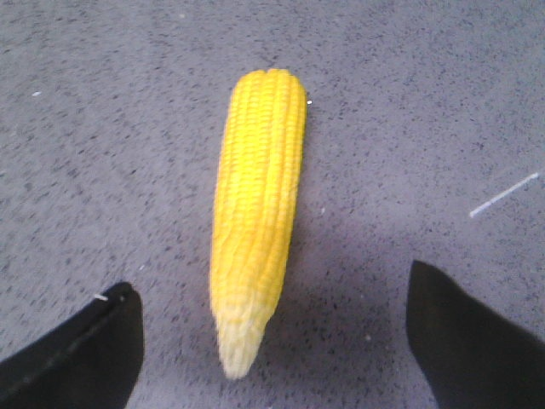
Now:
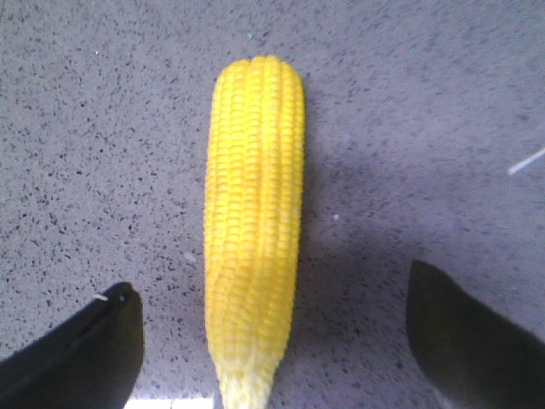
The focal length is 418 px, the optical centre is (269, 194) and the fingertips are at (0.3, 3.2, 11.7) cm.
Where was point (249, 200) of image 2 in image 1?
[258, 178]
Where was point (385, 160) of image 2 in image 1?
[366, 168]
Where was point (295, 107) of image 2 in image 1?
[299, 112]
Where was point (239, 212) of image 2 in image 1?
[249, 187]
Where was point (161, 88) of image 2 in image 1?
[184, 90]
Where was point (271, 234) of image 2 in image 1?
[273, 208]
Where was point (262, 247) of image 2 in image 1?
[265, 217]
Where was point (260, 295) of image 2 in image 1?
[260, 255]
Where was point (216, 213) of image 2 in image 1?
[228, 188]
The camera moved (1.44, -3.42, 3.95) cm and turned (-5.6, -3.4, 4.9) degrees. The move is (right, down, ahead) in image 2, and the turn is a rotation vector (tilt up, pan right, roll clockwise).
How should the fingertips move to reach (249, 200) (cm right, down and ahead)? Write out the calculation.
Match in image 1: (258, 178)
Lens distortion: small
Corrected for the turn = (258, 178) rotated by (5.6, 3.4, -4.9) degrees = (280, 137)
Disparity in y = 137 - 200 = -63 px
Pixels from centre = 137 - 194 = -57 px
Depth = (focal length · move down - pixels from centre · move ahead) / disparity = (418 · (-3.42) - (-57) · 3.95) / (-63) = (-1429.56 - (-225.15)) / (-63) = -1204.41 / (-63) = 19.1 cm
Right of the camera = (x - centre x) · depth / focal length = (249 - 269) · 19.1 / 418 = -0.9 cm
Down from the camera = (y - centre y) · depth / focal length = (200 - 194) · 19.1 / 418 = 0.3 cm
From the fingertips = (right, down, depth) - fingertips = (-0.9, 0.3, 19.1) - (0.3, 3.2, 11.7) = (-1.2, -2.9, 7.4) cm
Would closing now pinch that exact spot? no
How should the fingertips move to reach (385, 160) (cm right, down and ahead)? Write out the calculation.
Match in image 1: (366, 168)
Lens distortion: small
Corrected for the turn = (366, 168) rotated by (5.6, 3.4, -4.9) degrees = (389, 116)
Disparity in y = 116 - 160 = -44 px
Pixels from centre = 116 - 194 = -78 px
Depth = (focal length · move down - pixels from centre · move ahead) / disparity = (418 · (-3.42) - (-78) · 3.95) / (-44) = (-1429.56 - (-308.1)) / (-44) = -1121.46 / (-44) = 25.5 cm
Right of the camera = (x - centre x) · depth / focal length = (385 - 269) · 25.5 / 418 = 7.1 cm
Down from the camera = (y - centre y) · depth / focal length = (160 - 194) · 25.5 / 418 = -2.1 cm
From the fingertips = (right, down, depth) - fingertips = (7.1, -2.1, 25.5) - (0.3, 3.2, 11.7) = (6.8, -5.3, 13.8) cm
Would closing now pinch that exact spot? no
